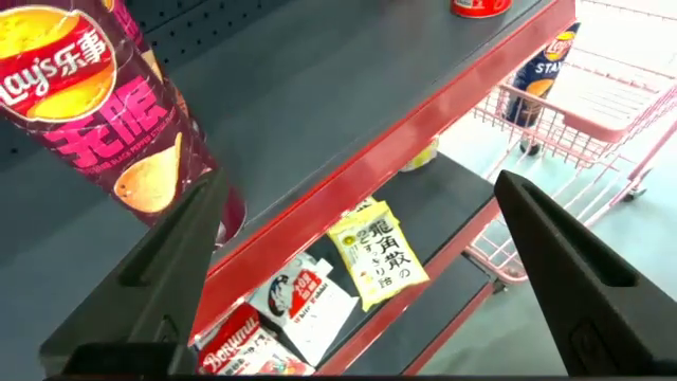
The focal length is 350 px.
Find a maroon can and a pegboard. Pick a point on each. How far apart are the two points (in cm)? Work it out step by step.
Maroon can: pixel (86, 98), depth ≈ 16.1 cm
Pegboard: pixel (184, 31), depth ≈ 44.4 cm
Gap in the image plane ≈ 18.6 cm
Depth gap = 44.4 - 16.1 = 28.3 cm
Distance = √(gap in the image plane² + depth gap²) = √(18.6² + 28.3²) = 33.9 cm
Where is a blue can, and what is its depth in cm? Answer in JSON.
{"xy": [536, 74], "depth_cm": 60.5}
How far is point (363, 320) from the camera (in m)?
0.626
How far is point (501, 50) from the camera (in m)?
0.359
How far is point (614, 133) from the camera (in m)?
0.517
